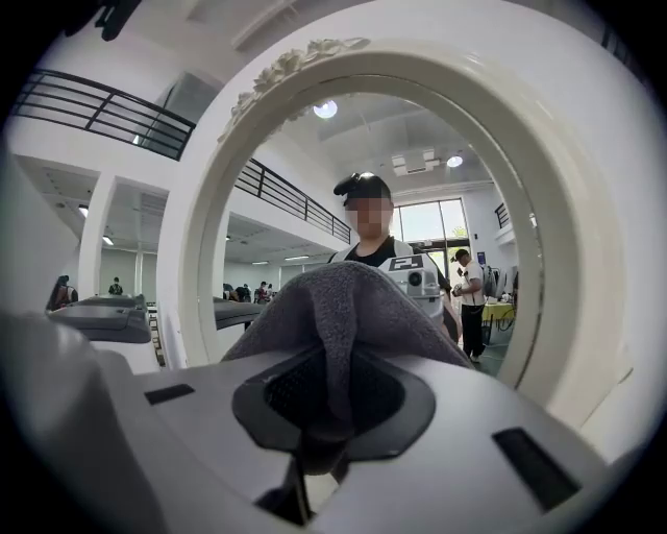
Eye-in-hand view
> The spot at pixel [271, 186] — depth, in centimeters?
Approx. 314.7 centimeters.
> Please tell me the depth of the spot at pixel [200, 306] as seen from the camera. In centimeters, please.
Approx. 25.8 centimeters.
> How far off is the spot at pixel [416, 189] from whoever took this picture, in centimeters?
Approx. 540.8 centimeters.
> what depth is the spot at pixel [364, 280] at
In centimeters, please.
Approx. 9.5 centimeters.
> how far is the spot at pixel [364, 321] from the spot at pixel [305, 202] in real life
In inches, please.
Approx. 175.6 inches.
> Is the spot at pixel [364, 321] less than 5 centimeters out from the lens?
No.
